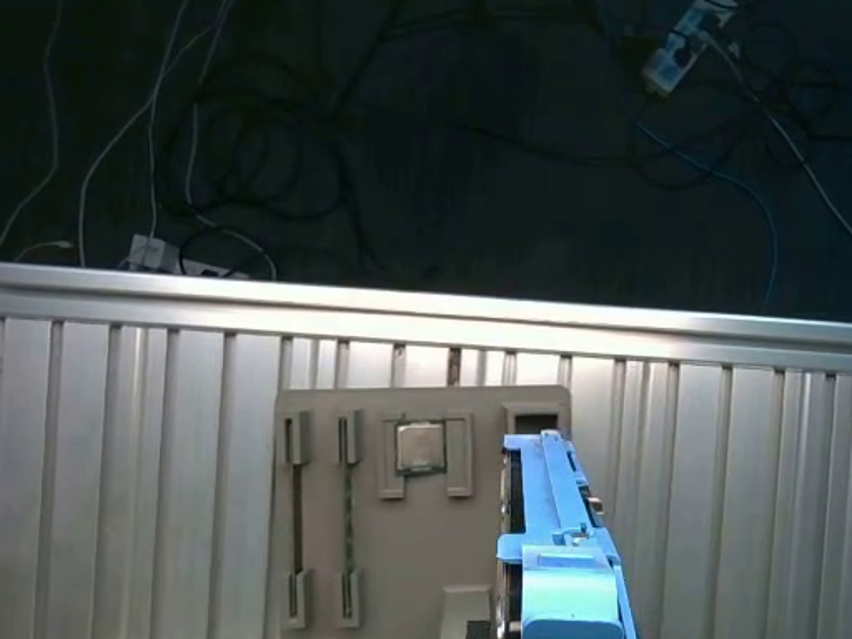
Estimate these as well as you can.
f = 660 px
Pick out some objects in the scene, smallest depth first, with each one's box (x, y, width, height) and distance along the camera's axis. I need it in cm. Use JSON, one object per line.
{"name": "square metal chip", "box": [396, 421, 50, 53], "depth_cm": 45.3}
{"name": "white power strip", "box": [123, 235, 125, 45], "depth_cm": 118.1}
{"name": "black cable", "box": [158, 53, 226, 220], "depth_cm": 125.9}

